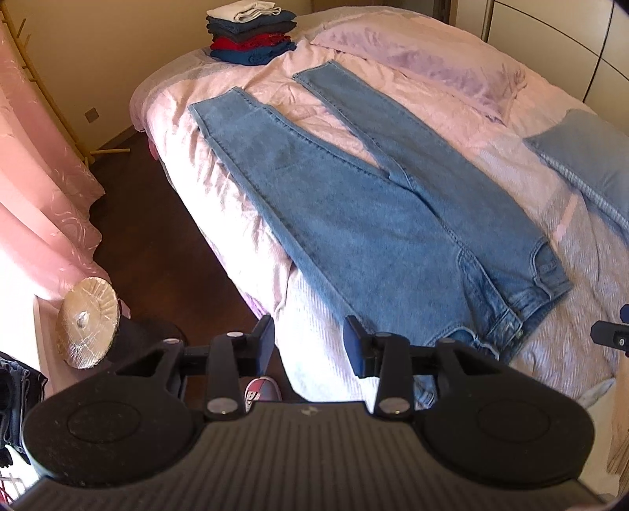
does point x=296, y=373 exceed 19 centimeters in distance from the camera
Yes

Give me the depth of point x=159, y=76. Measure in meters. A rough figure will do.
About 0.80 meters.

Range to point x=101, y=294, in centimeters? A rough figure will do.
61 centimeters, roughly.

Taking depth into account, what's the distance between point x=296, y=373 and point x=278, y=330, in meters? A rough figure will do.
It comes to 0.07 meters.

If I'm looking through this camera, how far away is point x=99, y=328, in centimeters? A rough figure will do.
I'd estimate 57 centimeters.

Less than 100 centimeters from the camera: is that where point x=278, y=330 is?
Yes

